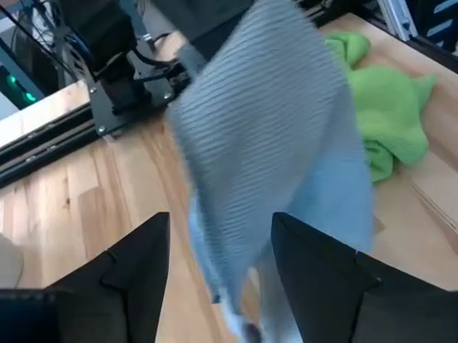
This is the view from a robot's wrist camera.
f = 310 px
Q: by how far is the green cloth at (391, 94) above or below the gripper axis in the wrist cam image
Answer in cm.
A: up 2.4
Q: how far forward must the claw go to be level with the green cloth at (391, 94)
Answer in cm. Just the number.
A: 24.1
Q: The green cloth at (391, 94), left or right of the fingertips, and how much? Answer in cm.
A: right 19.6
